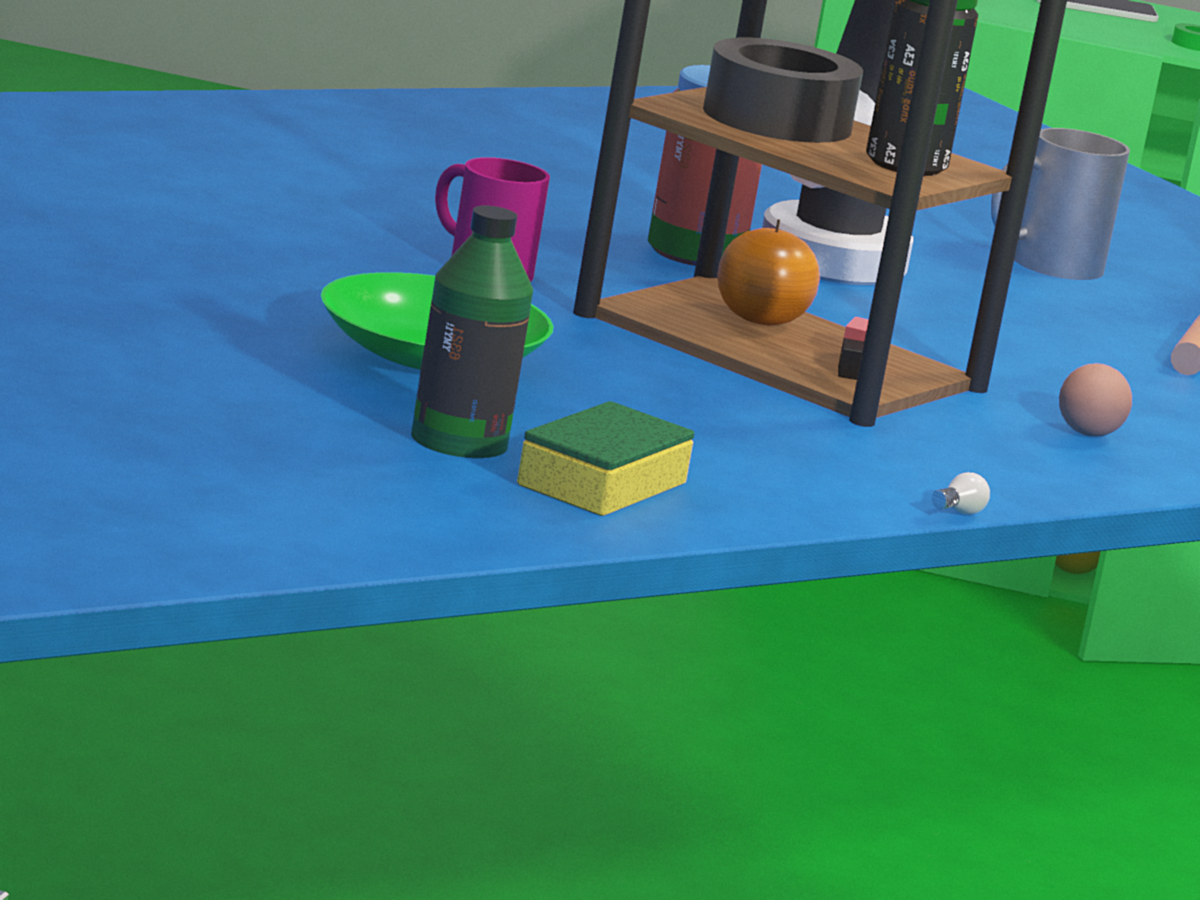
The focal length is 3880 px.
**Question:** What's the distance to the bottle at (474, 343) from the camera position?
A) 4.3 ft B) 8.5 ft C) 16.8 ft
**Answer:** B

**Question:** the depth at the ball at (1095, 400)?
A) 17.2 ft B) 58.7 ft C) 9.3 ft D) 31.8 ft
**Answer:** C

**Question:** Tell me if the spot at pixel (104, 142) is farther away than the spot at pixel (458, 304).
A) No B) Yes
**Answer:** B

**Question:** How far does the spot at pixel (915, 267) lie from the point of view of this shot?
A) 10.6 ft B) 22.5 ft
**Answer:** A

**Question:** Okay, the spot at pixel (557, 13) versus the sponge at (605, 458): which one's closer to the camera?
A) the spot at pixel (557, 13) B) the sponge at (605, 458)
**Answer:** B

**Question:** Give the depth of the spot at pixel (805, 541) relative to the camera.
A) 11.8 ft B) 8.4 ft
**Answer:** B

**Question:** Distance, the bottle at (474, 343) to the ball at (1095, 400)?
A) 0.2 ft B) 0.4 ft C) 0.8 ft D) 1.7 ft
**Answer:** D

